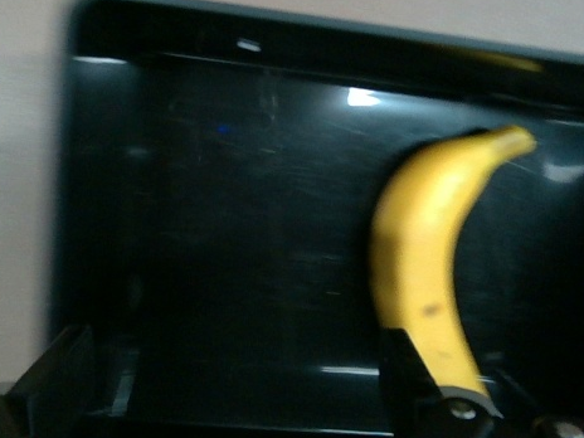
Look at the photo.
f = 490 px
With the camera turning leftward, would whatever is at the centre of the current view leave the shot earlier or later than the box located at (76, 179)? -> earlier
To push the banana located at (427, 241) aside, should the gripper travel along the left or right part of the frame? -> right
